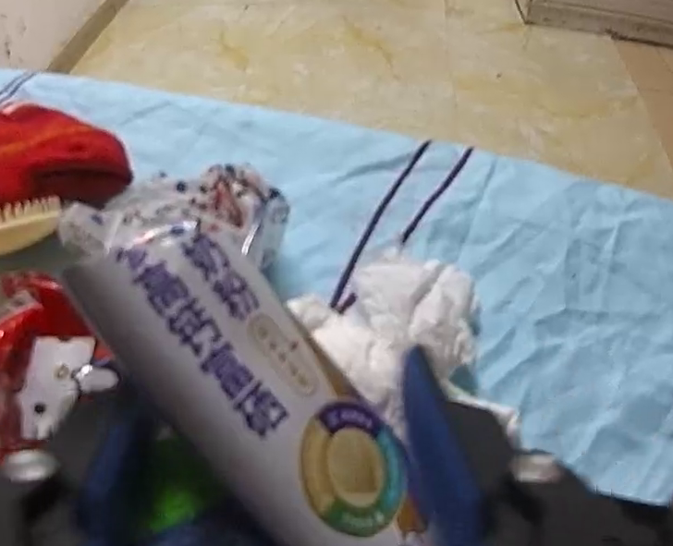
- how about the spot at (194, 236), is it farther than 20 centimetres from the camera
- No
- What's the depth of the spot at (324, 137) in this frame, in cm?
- 21.8 centimetres
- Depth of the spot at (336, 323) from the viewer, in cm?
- 14.6 centimetres
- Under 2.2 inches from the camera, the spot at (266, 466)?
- No
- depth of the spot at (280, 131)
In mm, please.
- 221 millimetres
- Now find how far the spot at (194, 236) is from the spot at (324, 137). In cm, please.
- 12.9 centimetres
